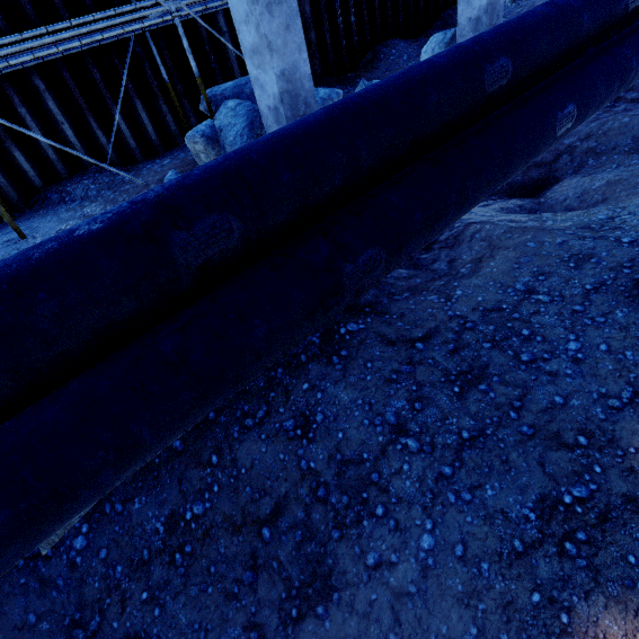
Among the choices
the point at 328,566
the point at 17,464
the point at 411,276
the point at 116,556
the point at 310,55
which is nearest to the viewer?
the point at 17,464

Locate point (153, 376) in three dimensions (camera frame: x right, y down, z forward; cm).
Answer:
(-97, 34, 206)

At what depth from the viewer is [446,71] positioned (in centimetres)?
323

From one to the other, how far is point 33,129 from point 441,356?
27.0ft

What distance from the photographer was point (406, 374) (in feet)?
9.82

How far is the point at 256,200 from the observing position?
7.76 feet

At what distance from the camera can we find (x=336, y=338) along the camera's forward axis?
10.6ft

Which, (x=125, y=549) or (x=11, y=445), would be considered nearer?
(x=11, y=445)

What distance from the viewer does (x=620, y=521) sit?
7.00ft

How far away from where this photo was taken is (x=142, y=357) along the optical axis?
2106 millimetres

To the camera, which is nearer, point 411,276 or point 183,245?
point 183,245

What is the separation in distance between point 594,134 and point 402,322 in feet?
23.6

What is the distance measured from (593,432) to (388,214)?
6.96 feet

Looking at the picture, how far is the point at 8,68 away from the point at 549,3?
805 cm

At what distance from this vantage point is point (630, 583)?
196cm

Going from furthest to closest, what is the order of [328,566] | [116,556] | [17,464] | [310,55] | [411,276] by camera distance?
1. [310,55]
2. [411,276]
3. [116,556]
4. [328,566]
5. [17,464]

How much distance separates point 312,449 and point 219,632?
57.7 inches

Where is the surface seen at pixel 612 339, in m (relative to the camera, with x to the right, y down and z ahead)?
(2.32, 0.17, 2.92)

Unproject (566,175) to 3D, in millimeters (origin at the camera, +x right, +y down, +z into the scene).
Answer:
(4760, -2772, 7236)

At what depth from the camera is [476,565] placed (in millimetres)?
2186

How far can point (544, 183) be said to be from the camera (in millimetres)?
7428

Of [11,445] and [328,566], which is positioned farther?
[328,566]

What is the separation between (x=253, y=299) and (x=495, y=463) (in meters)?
2.00
